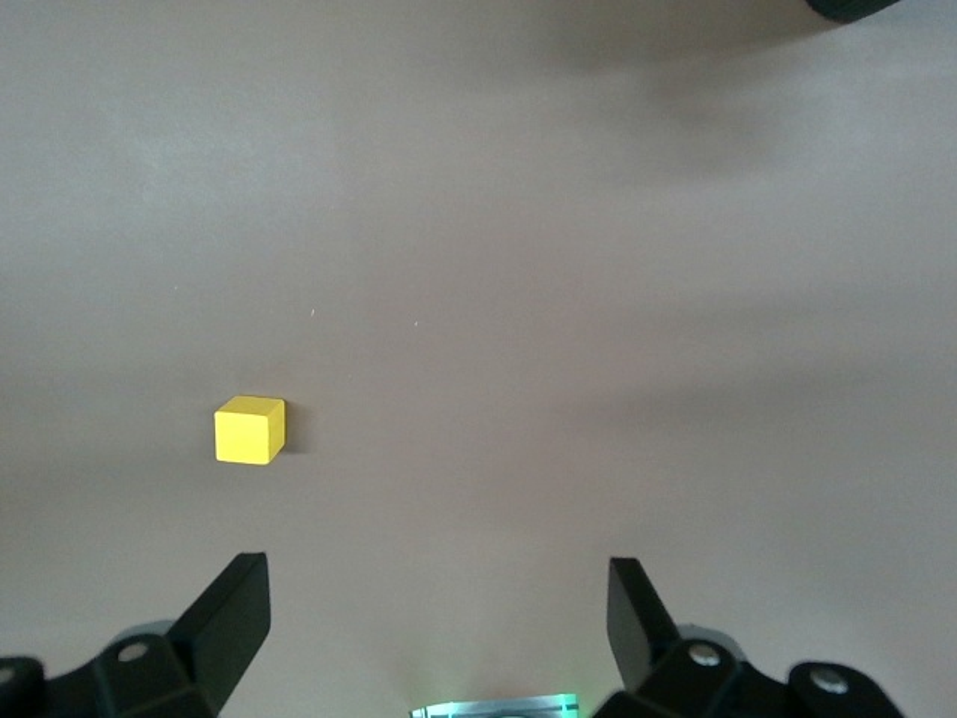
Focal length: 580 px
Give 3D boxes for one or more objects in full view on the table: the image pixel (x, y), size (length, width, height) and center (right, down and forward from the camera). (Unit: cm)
yellow cube: [248, 430]; [5.4, 5.2, 5.1]; [-21.2, 6.3, 55.1] cm

